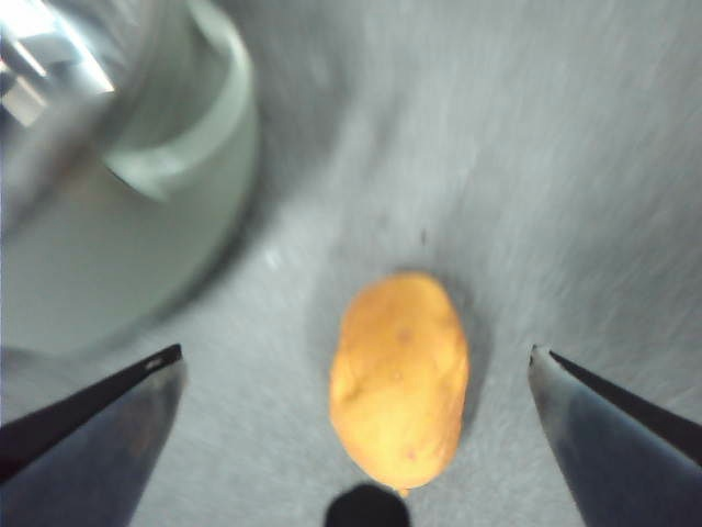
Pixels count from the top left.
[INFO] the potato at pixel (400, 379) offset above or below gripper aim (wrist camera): Down 45 mm
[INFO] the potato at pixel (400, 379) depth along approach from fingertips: 56 mm
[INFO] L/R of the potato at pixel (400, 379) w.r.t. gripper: Right
